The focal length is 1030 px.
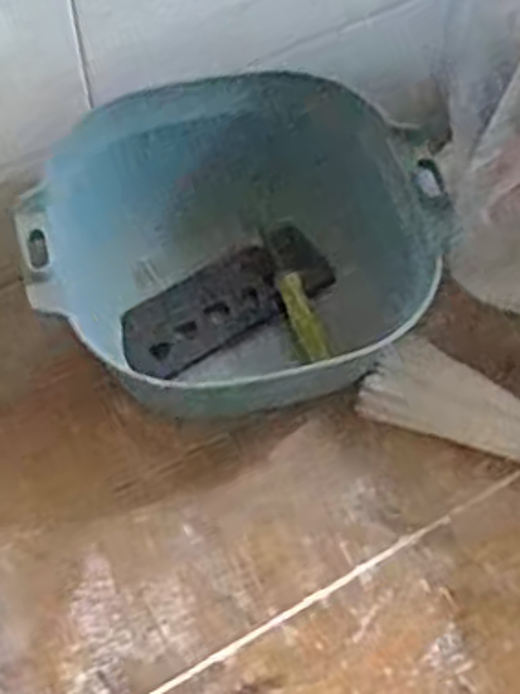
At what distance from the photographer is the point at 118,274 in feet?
2.326

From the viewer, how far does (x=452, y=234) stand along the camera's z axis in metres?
0.639

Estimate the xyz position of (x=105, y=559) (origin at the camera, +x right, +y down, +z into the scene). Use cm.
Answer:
(-9.7, 13.3, 63.5)

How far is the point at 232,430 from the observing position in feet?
2.230

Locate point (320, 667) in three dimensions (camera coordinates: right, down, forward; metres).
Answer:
(0.035, 0.186, 0.590)

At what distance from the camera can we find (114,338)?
709mm

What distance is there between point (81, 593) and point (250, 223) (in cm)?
29.0

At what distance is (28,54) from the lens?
68.5 centimetres

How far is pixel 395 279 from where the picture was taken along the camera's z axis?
68.8 centimetres

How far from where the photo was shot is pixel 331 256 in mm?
754

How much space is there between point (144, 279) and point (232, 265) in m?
0.065

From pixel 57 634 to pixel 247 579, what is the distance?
11.9 centimetres

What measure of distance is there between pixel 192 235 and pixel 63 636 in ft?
0.957

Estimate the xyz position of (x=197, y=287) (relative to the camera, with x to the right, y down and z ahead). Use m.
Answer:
(-0.045, -0.042, 0.731)

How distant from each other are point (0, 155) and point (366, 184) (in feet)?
0.853

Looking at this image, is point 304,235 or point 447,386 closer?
point 447,386

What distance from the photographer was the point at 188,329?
0.714m

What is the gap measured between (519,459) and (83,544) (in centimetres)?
28.2

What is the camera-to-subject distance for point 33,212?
25.32 inches
